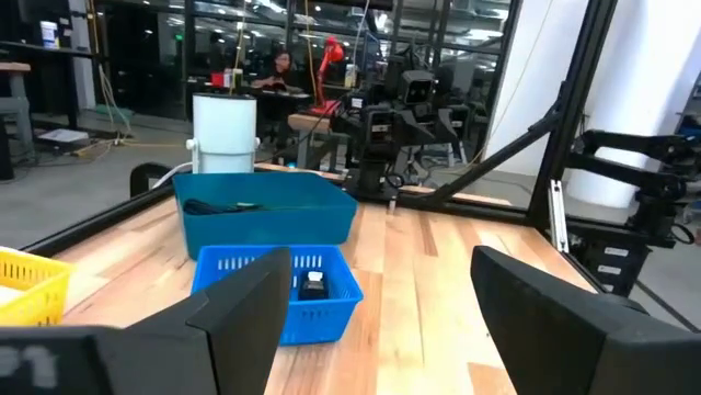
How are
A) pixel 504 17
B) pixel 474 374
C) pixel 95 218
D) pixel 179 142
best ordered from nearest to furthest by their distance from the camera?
pixel 474 374
pixel 95 218
pixel 504 17
pixel 179 142

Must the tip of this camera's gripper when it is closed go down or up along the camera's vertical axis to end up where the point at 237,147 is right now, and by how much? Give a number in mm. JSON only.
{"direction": "up", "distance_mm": 111}

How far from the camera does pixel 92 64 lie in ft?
13.795

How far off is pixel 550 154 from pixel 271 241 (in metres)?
0.576

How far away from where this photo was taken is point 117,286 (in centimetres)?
39.0

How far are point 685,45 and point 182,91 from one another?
5.402 meters

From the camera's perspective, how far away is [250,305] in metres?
0.074

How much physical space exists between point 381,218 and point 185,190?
0.356 meters

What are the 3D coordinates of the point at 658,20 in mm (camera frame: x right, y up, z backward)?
(2811, 1657, -3231)

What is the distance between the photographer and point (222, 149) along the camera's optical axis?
0.599m

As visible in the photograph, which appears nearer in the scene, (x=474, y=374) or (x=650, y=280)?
(x=474, y=374)

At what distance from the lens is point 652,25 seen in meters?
3.267

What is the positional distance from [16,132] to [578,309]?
13.576 feet

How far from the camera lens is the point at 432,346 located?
366 mm

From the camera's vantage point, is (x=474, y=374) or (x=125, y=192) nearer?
(x=474, y=374)

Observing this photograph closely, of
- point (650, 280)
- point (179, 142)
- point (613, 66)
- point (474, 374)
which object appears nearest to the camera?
point (474, 374)

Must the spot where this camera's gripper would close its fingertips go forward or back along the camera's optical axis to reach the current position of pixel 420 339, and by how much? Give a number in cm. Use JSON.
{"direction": "forward", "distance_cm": 26.5}

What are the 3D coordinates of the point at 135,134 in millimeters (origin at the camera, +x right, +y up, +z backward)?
(-2761, 845, -4470)

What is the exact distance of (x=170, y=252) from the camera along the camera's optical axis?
0.474 meters

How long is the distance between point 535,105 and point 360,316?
172.12 inches

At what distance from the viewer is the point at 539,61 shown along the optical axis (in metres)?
3.924

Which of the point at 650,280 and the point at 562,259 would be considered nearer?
the point at 562,259

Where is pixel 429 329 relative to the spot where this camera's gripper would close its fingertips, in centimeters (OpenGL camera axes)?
(7.5, -12.3, -28.1)

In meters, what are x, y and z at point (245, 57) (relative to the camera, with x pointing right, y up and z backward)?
(-1.303, 1.746, -4.308)

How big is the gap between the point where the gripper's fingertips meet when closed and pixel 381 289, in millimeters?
363

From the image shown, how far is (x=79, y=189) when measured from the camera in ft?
8.865

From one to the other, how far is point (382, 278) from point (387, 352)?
0.142 metres
